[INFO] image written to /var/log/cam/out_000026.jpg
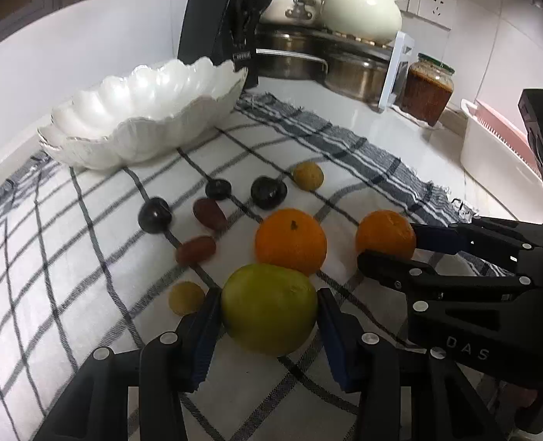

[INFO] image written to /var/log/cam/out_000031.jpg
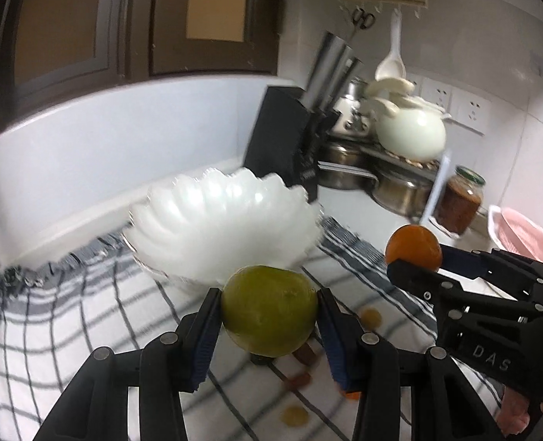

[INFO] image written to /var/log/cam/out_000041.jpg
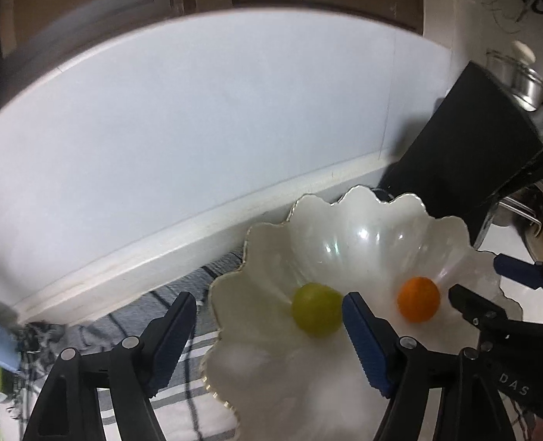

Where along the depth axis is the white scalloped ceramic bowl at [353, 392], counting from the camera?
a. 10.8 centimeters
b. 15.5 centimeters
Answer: b
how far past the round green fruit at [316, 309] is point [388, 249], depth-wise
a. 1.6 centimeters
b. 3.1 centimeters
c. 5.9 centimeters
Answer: c
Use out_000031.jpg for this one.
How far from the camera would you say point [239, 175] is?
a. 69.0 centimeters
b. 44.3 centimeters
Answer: b
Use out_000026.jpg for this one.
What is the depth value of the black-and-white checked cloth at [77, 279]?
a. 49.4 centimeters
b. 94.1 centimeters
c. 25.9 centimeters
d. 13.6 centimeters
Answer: d
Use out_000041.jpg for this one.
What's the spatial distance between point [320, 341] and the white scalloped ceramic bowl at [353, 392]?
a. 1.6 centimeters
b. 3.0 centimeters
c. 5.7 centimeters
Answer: c
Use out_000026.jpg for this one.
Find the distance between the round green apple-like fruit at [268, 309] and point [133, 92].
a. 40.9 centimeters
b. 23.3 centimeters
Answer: a
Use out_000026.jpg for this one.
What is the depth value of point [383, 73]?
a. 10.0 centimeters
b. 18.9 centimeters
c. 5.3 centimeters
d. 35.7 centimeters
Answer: d
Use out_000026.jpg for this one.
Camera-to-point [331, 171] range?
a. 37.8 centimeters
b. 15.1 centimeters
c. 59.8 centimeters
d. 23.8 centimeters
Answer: d
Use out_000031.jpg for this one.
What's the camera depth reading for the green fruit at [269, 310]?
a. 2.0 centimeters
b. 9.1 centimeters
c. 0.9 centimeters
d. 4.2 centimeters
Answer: b
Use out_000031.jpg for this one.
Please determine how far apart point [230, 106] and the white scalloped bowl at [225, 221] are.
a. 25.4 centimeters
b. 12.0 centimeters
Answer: a
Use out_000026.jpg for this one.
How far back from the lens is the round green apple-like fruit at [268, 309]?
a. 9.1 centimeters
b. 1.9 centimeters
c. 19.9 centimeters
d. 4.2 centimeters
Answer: a
